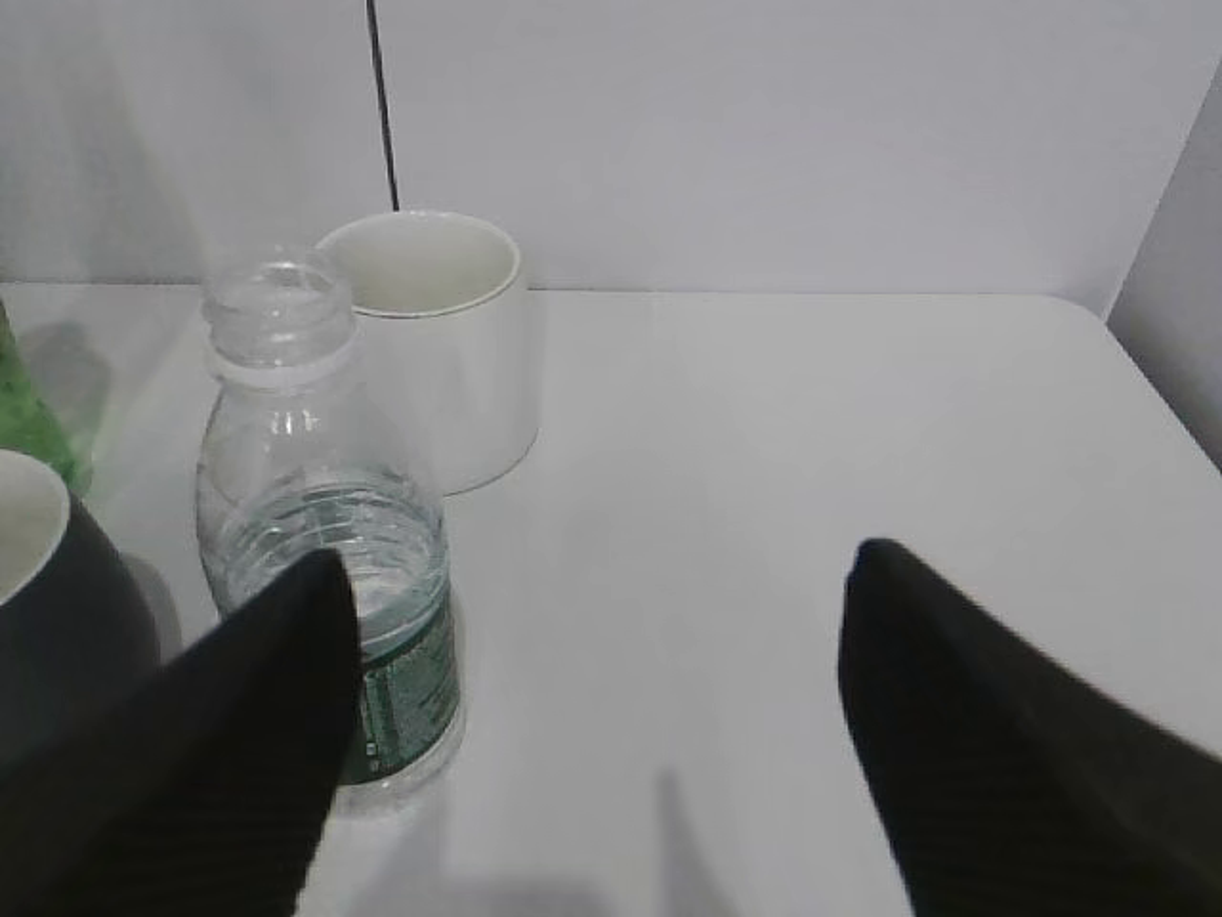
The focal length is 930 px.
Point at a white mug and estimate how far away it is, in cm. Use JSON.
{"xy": [447, 316], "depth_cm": 32.8}
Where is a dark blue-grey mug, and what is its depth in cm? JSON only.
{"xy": [79, 635], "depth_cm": 24.9}
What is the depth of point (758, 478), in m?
0.388
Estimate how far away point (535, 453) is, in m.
0.399
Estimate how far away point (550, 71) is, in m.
0.437
